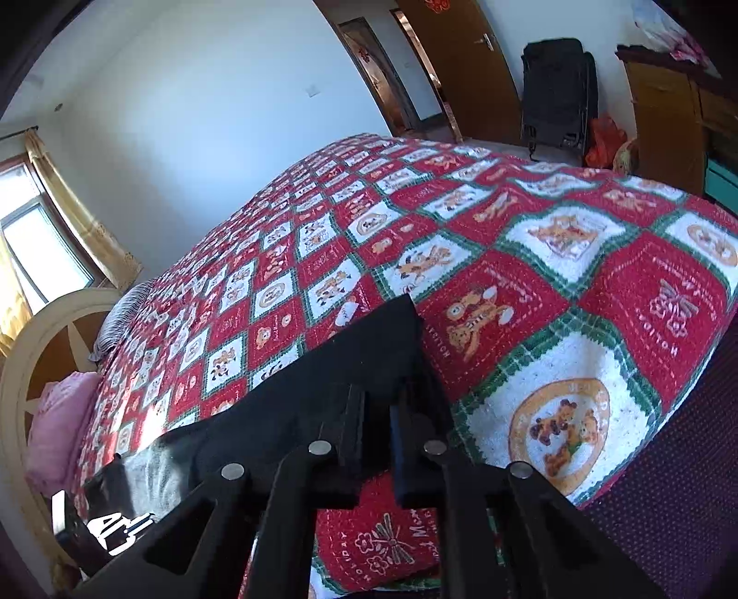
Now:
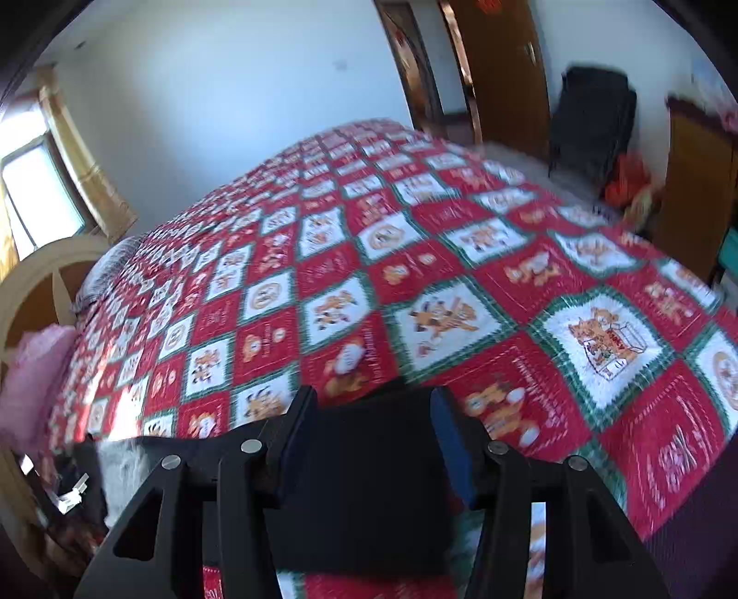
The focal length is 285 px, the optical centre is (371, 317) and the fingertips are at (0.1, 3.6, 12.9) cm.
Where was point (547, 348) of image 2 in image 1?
[510, 250]
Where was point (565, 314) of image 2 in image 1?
[524, 225]
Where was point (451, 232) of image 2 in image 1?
[426, 205]
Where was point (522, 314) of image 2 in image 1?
[488, 238]
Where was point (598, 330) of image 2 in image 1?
[559, 230]
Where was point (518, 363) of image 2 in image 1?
[488, 271]
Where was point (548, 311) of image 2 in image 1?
[508, 227]
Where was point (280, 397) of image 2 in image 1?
[288, 364]
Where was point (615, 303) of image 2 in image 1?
[572, 208]
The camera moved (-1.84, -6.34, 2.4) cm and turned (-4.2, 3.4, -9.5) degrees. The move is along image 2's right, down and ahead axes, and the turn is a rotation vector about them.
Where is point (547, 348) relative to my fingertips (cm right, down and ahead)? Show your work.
Same point in image 1: (510, 250)
Lens distortion: too large to triangulate
Depth ≈ 16.0 cm
Right of the camera ≈ 11.5 cm
Down from the camera ≈ 2.0 cm
From the fingertips = (right, down, depth) − fingertips = (11.5, 2.0, 16.0) − (0.1, 3.6, 12.9) = (11.4, -1.6, 3.1) cm
Would the fingertips close on that exact spot? no
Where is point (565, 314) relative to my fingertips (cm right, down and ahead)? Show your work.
Same point in image 1: (524, 225)
Lens distortion: too large to triangulate
Depth ≈ 17.0 cm
Right of the camera ≈ 13.9 cm
Down from the camera ≈ -0.2 cm
From the fingertips = (right, down, depth) − fingertips = (13.9, -0.2, 17.0) − (0.1, 3.6, 12.9) = (13.8, -3.8, 4.1) cm
Would the fingertips close on that exact spot? no
